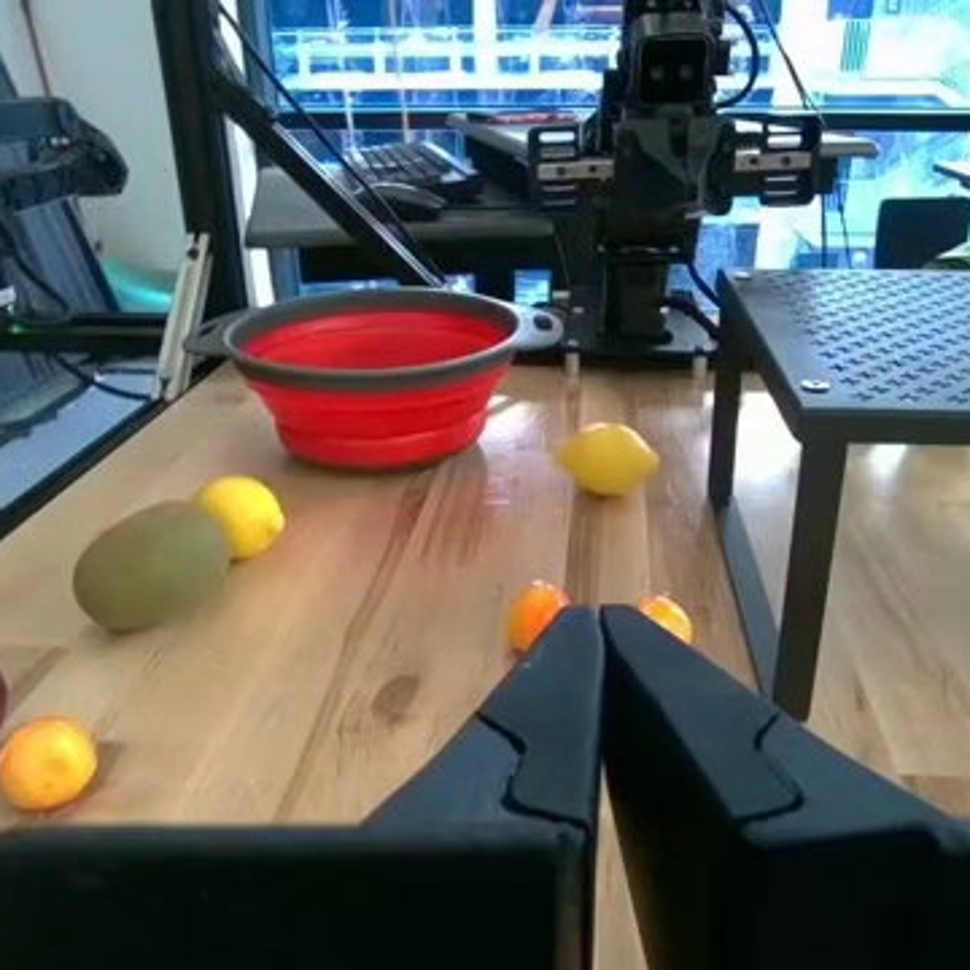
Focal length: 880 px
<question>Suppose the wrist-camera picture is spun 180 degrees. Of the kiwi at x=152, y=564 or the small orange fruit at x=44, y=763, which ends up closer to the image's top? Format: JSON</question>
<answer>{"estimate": "the small orange fruit"}</answer>
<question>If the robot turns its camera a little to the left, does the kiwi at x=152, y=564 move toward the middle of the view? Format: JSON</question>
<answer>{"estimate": "yes"}</answer>
